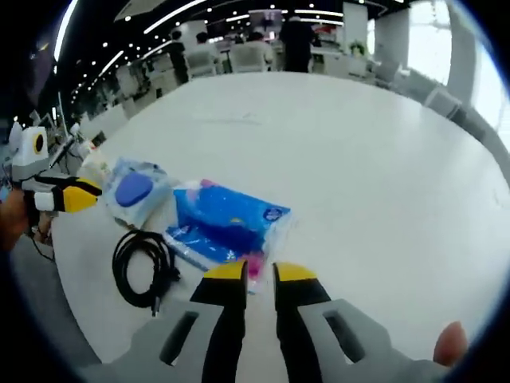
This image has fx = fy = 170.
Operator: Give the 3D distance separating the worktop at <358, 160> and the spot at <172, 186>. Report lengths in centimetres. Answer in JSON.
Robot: {"answer_cm": 30.8}
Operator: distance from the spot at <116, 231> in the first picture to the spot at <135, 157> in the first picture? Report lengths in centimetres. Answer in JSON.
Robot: {"answer_cm": 22.2}
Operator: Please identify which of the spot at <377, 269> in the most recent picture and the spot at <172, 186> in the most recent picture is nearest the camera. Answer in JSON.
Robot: {"answer": "spot at <377, 269> in the most recent picture"}
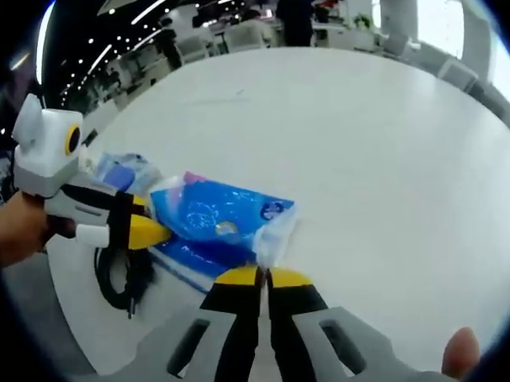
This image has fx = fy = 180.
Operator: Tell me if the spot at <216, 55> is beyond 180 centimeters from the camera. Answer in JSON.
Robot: {"answer": true}
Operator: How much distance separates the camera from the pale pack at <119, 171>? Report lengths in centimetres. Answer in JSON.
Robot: {"answer_cm": 26.1}
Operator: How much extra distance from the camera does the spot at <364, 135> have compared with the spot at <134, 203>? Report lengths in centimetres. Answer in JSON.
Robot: {"answer_cm": 4.4}
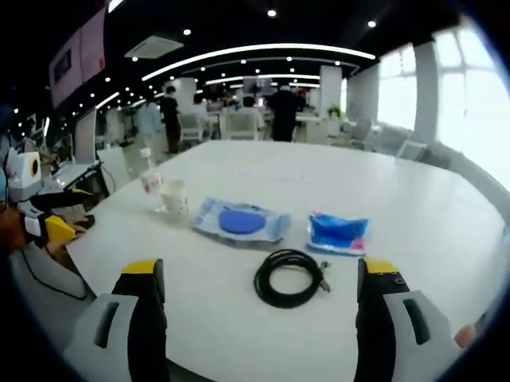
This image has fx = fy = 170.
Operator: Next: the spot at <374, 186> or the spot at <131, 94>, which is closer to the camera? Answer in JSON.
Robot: {"answer": "spot at <374, 186>"}
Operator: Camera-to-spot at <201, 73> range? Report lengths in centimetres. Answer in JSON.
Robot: {"answer_cm": 473.5}
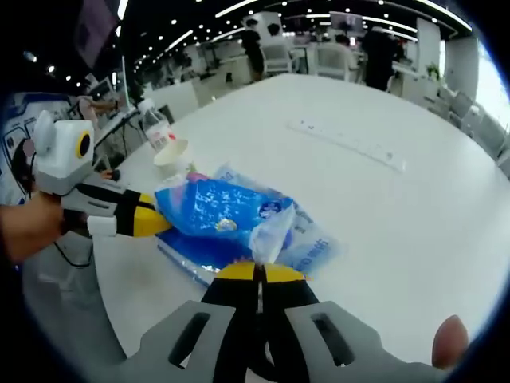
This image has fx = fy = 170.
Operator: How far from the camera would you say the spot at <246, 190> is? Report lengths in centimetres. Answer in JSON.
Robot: {"answer_cm": 17.3}
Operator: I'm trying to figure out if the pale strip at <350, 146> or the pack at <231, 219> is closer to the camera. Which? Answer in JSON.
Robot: {"answer": "pack"}
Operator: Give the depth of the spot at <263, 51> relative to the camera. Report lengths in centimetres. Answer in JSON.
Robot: {"answer_cm": 210.7}
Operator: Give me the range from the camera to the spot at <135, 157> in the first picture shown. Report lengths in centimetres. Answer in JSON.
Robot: {"answer_cm": 35.0}
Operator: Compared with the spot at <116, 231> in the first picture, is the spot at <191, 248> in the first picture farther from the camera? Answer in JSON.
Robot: {"answer": false}
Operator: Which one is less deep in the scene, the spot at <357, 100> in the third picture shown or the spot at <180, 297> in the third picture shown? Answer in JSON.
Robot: {"answer": "spot at <180, 297> in the third picture shown"}
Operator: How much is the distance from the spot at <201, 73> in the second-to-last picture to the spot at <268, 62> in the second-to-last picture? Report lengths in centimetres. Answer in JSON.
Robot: {"answer_cm": 239.2}
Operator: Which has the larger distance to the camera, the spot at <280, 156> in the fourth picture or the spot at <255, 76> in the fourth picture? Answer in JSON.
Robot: {"answer": "spot at <255, 76> in the fourth picture"}
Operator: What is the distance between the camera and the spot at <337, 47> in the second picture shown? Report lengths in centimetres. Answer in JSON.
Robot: {"answer_cm": 179.9}
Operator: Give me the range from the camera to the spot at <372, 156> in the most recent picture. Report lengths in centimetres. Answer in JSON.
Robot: {"answer_cm": 27.8}
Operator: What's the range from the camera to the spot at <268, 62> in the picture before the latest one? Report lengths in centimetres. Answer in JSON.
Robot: {"answer_cm": 452.5}
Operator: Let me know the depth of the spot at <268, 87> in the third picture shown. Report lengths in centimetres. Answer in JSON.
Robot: {"answer_cm": 309.2}
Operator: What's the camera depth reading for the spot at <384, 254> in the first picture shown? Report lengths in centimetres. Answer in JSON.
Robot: {"answer_cm": 14.4}
